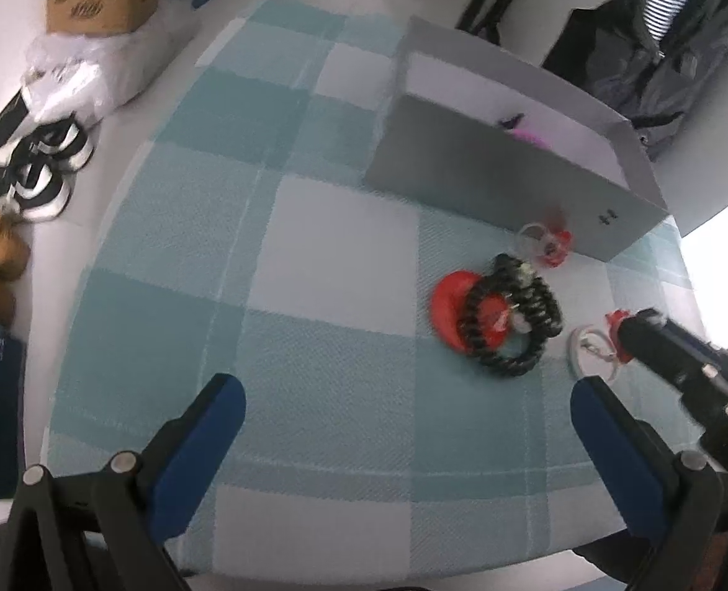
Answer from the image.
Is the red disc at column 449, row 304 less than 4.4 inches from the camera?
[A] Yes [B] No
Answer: B
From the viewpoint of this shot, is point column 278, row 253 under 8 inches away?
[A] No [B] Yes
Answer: B
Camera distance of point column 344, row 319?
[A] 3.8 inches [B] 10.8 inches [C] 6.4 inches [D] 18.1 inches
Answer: C
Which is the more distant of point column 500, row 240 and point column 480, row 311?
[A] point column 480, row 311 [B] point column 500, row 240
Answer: B
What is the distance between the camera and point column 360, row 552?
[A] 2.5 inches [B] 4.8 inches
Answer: B
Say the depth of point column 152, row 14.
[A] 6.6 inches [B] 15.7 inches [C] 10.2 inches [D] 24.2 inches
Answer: D
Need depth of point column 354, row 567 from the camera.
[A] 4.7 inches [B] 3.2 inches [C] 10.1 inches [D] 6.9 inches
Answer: A
